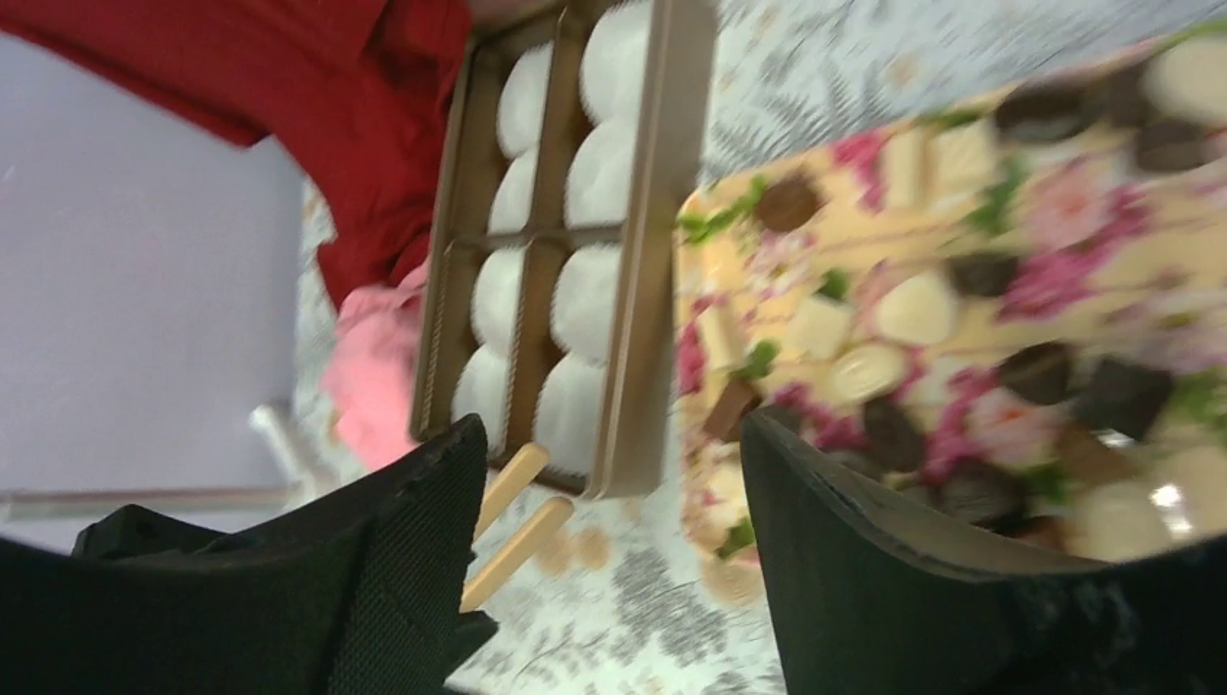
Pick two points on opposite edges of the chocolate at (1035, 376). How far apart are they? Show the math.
Real size ≈ 2.4 cm
Edges: (1035, 345), (1035, 403)
Size in pixels = 403 − 345 = 58 px
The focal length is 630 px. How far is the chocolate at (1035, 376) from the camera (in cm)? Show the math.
Depth = focal length × real size / size in pixels = 630 × 2.4 / 58 = 26.1 cm
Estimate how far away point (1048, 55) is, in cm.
27.1
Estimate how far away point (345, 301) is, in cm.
58.0
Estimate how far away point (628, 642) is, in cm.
38.9
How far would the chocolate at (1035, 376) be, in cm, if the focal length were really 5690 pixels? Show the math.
Depth = focal length × real size / size in pixels = 5690 × 2.4 / 58 = 235.4 cm
